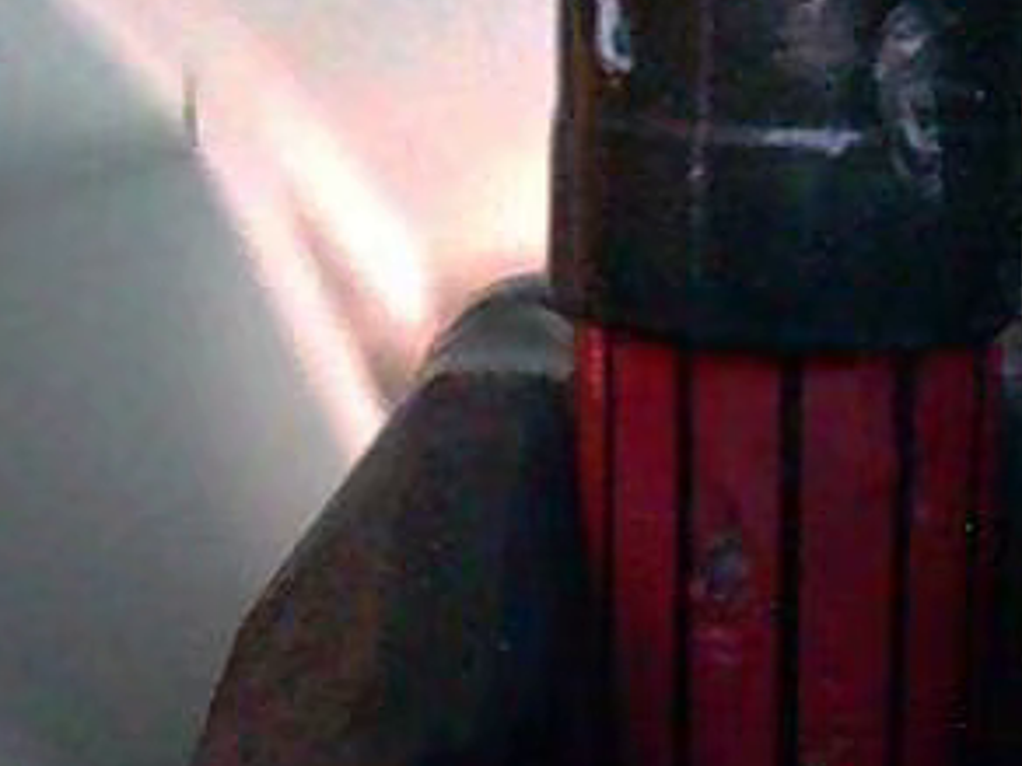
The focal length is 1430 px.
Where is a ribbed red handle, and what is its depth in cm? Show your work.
Position in the image: (782, 508)
Endpoints: (617, 699), (964, 699)
Span in pixels = 964 - 617 = 347 px
True span: about 1.6 cm
Depth = focal length * true span / span in pixels = 1430 * 1.6 / 347 = 6.6 cm
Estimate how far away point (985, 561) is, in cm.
6.6
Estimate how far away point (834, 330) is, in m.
0.06
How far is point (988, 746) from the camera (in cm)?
6.5
